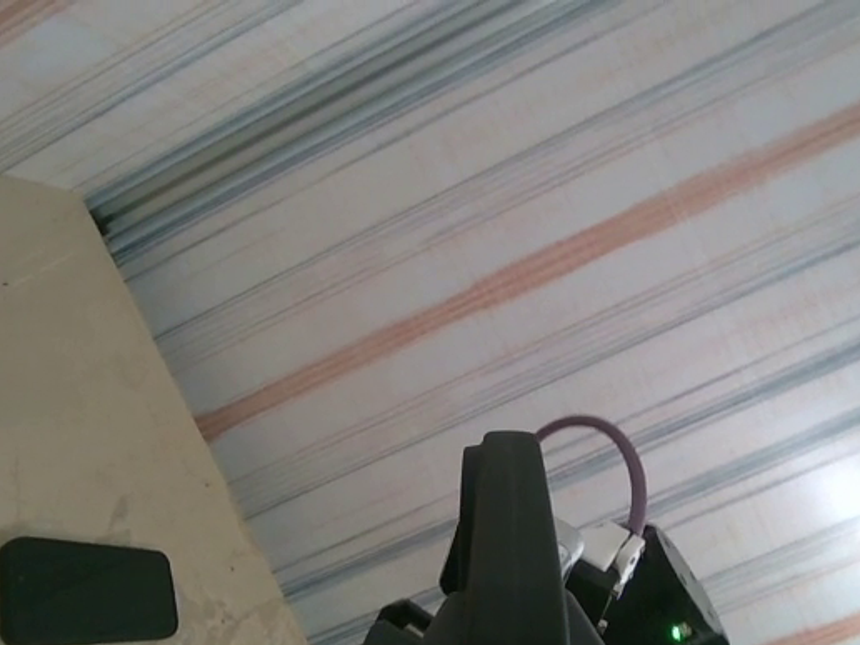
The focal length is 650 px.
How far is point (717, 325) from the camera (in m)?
0.716
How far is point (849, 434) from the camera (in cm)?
72.2
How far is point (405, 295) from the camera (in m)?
0.734
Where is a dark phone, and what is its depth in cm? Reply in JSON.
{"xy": [64, 592], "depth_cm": 45.1}
